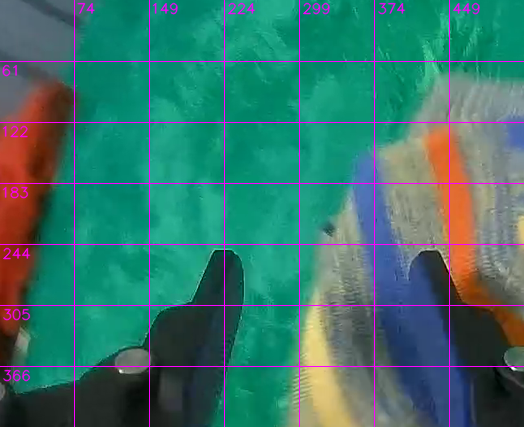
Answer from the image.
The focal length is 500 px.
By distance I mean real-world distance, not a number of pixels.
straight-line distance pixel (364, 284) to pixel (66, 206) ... 53.5 cm
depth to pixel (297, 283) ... 22.5 cm
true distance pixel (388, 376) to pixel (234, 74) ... 25.4 cm
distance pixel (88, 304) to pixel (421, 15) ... 37.8 cm
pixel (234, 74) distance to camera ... 34.2 cm
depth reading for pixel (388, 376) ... 14.4 cm
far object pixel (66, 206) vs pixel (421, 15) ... Pixel (66, 206)
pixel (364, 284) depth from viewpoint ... 16.2 cm
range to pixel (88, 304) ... 44.2 cm
